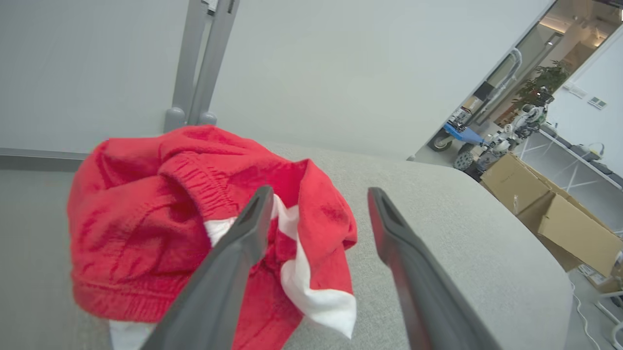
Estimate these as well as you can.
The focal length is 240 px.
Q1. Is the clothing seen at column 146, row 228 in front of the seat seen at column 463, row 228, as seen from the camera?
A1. yes

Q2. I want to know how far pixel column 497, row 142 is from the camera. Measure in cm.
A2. 206.3 centimetres

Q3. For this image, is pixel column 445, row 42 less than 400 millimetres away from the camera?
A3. no

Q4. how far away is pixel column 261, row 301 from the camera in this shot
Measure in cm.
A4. 16.2 centimetres

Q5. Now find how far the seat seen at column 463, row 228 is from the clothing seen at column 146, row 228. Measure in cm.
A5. 52.9 centimetres

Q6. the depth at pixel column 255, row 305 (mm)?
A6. 160 millimetres

